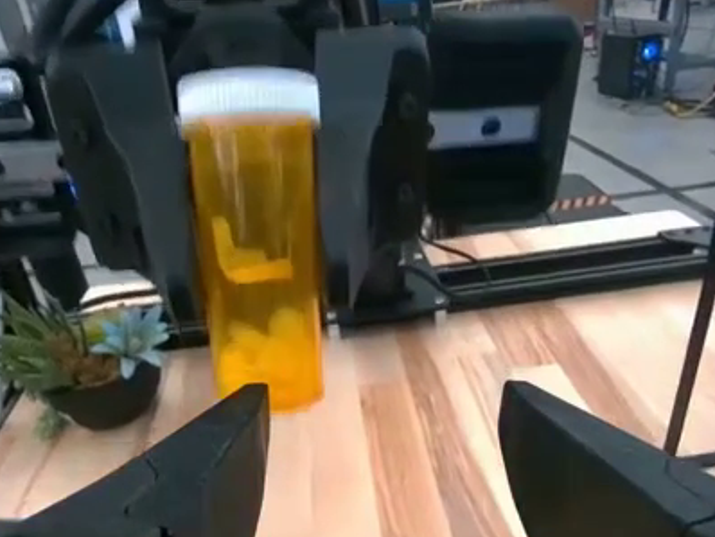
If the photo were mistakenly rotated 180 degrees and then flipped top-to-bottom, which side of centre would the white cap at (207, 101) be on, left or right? right
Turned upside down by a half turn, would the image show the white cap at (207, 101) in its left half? no
